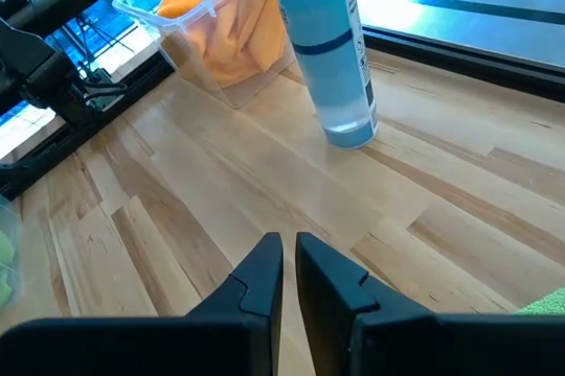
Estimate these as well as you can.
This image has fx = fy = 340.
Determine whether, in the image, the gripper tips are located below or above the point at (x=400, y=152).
The gripper tips appear below the point at (x=400, y=152) in the image.
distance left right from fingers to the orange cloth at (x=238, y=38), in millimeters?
Estimate: 40 millimeters left.
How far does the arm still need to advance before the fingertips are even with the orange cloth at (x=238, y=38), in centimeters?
38.8 centimeters along the approach axis.
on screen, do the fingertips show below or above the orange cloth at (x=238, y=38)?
The fingertips appear below the orange cloth at (x=238, y=38) in the picture.
